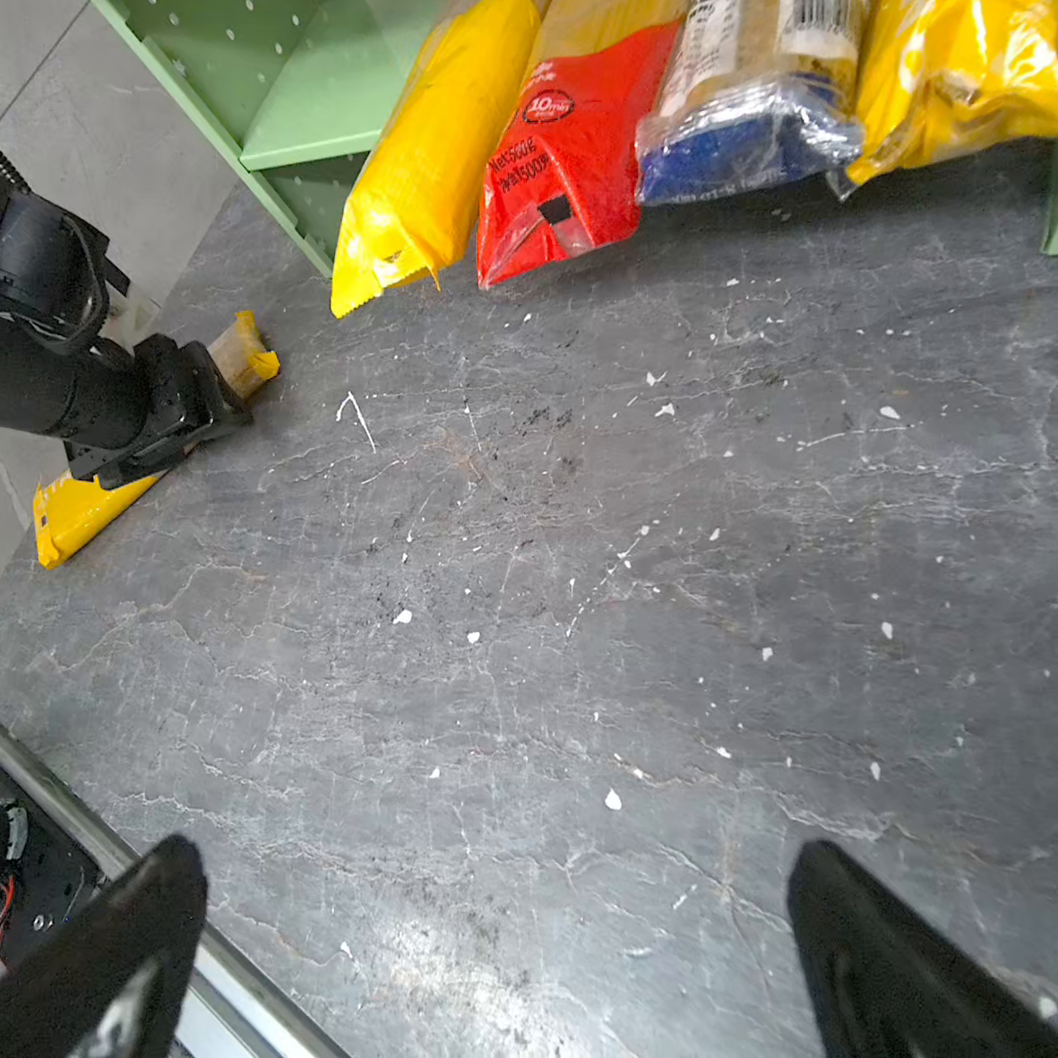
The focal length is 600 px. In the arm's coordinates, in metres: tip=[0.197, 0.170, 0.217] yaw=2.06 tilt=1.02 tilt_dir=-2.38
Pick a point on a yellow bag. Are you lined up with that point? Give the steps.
Yellow bag: at (976, 52)
Where the gripper would land if it went straight down: (685, 866)
Gap right in the picture ≈ 0.136 m
Gap up in the picture ≈ 0.194 m
Picture right, in the arm's axes = (cos(yaw), sin(yaw)) = (cos(2.06), sin(2.06)) = (-0.470, 0.883)
Picture up, in the arm's axes = (-sin(yaw), cos(yaw)) = (-0.883, -0.470)
Move = gap right · picture right + gap up · picture up = 0.136 · (-0.470, 0.883) + 0.194 · (-0.883, -0.470) = (-0.235, 0.029) m
Target = tip + move = (0.197, 0.170) + (-0.235, 0.029) = (-0.038, 0.199) m
Distance to move = √((-0.235)² + 0.029²) = 0.237 m
Lined up (within 0.02 m)? 0.237 ≥ 0.02, so no
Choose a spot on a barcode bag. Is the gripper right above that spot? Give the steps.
Barcode bag: at (748, 126)
Where the gripper would land if it went straight down: (685, 866)
Gap right in the picture ≈ 0.076 m
Gap up in the picture ≈ 0.210 m
Picture right, in the arm's axes = (cos(yaw), sin(yaw)) = (cos(2.06), sin(2.06)) = (-0.470, 0.883)
Picture up, in the arm's axes = (-sin(yaw), cos(yaw)) = (-0.883, -0.470)
Move = gap right · picture right + gap up · picture up = 0.076 · (-0.470, 0.883) + 0.210 · (-0.883, -0.470) = (-0.221, -0.032) m
Target = tip + move = (0.197, 0.170) + (-0.221, -0.032) = (-0.024, 0.138) m
Distance to move = √((-0.221)² + (-0.032)²) = 0.223 m
Lined up (within 0.02 m)? 0.223 ≥ 0.02, so no
